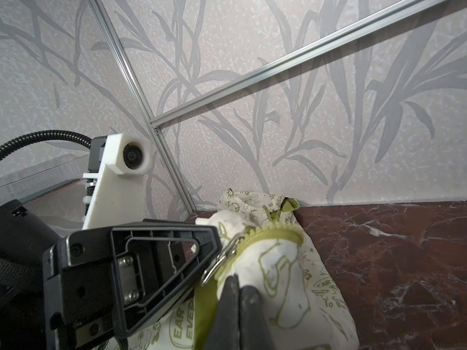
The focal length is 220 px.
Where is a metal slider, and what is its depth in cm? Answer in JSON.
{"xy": [227, 252], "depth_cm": 13.0}
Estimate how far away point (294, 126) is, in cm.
61.1
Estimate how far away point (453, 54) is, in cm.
40.5
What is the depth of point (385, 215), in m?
0.493
